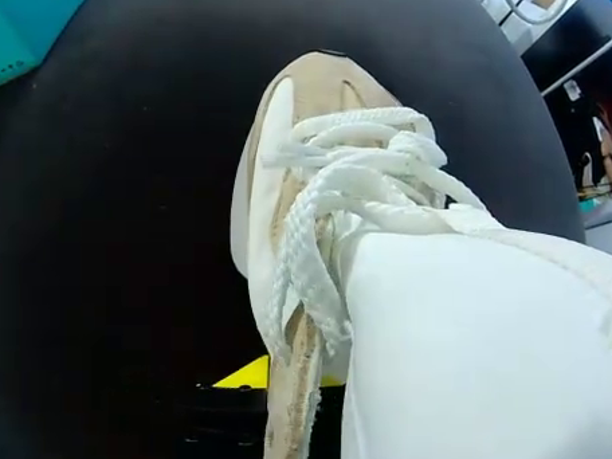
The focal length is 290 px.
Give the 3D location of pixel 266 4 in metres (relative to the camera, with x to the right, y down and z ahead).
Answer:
(-0.031, -0.219, 0.210)

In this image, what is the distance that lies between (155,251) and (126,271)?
0.021 meters

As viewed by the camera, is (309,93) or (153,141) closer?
(309,93)

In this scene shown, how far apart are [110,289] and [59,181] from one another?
8.8 cm

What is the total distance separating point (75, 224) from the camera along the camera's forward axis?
0.135 m

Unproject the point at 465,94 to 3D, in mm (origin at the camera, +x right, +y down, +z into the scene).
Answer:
(162, -136, 229)

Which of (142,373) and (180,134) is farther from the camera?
(180,134)

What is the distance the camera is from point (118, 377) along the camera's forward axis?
0.395 feet

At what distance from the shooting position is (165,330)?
5.27 inches

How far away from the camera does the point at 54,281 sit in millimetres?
123

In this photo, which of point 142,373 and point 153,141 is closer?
point 142,373

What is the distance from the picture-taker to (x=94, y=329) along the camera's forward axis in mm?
124

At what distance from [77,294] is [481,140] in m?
0.335

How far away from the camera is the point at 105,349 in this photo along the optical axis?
12.3 cm

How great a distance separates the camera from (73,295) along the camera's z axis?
0.410 ft

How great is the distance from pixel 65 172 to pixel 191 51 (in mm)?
132

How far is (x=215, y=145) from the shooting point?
16.5cm

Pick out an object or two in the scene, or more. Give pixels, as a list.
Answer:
- shoe (309,201)
- white tongue (485,389)
